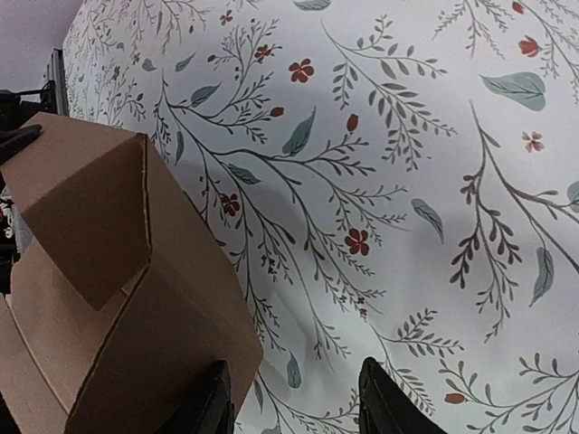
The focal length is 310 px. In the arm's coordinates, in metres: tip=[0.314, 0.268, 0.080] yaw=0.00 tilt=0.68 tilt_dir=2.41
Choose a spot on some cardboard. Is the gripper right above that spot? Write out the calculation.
Cardboard: pixel (91, 184)
Where the gripper would land: (363, 313)
Gap right in the image ≈ -0.040 m
Gap up in the image ≈ 0.062 m
Image right, in the arm's axes = (cos(yaw), sin(yaw)) = (cos(0.00), sin(0.00)) = (1.000, 0.000)
Image up, in the arm's axes = (-sin(yaw), cos(yaw)) = (0.000, 1.000)
Move = gap right × image right + gap up × image up = -0.040 × (1.000, 0.000) + 0.062 × (0.000, 1.000) = (-0.040, 0.062) m
New position = tip + move = (0.314, 0.268) + (-0.040, 0.062) = (0.274, 0.330) m
Length of the move = √((-0.040)² + 0.062²) = 0.074 m
Lined up (within 0.02 m)? 0.074 ≥ 0.02, so no
